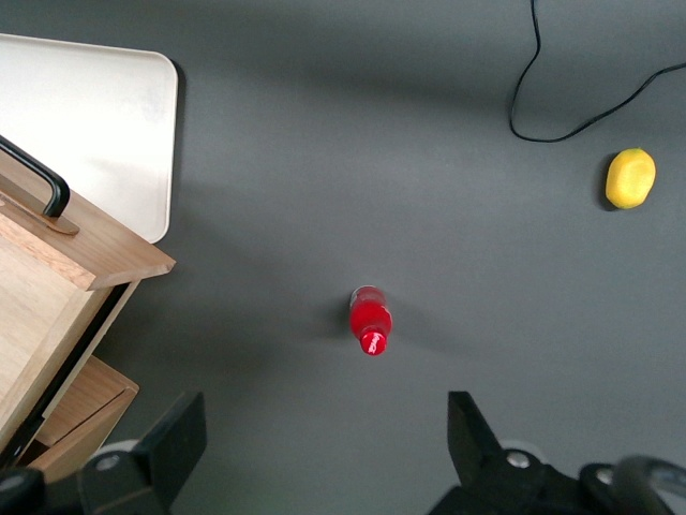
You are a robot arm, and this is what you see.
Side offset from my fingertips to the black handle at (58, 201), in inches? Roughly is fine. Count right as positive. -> -9
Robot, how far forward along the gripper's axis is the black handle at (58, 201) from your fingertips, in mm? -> 194
